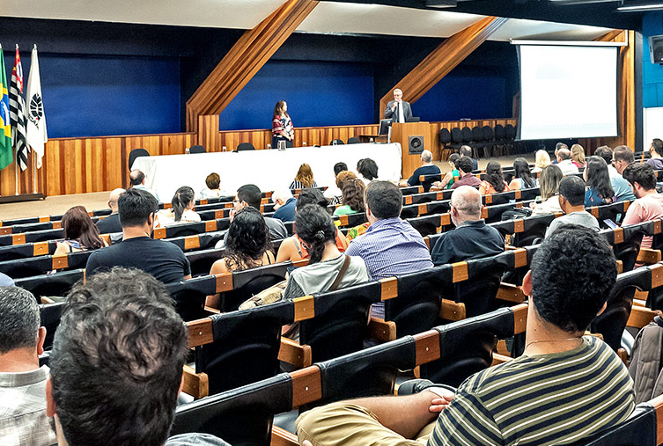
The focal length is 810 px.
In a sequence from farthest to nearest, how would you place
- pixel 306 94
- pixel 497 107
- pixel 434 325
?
1. pixel 497 107
2. pixel 306 94
3. pixel 434 325

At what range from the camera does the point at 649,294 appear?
362 cm

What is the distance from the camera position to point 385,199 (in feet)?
13.8

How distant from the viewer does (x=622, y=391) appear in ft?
6.26

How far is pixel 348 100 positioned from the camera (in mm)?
18508

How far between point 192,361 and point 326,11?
1169 cm

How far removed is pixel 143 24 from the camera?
14166 mm

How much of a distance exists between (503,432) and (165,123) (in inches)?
561

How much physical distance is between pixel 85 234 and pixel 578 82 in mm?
15582

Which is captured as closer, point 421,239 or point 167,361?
point 167,361

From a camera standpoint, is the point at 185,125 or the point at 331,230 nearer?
the point at 331,230

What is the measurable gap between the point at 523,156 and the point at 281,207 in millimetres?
14644

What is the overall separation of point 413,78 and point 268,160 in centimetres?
626

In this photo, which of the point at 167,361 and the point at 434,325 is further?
the point at 434,325

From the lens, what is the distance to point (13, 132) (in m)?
11.9

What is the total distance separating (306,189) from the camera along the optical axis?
19.4 feet

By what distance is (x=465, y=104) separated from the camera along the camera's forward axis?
20778mm

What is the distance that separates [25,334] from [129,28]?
13082mm

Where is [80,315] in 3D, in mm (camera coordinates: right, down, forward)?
(-362, 133, 1172)

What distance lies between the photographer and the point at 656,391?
2.28 m

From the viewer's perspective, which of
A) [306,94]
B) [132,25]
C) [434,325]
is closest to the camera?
[434,325]

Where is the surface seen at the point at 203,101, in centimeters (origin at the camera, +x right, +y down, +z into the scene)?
(-234, -222, 1479)

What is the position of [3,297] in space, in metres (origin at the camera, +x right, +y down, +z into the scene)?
(-0.85, 0.19, 2.11)
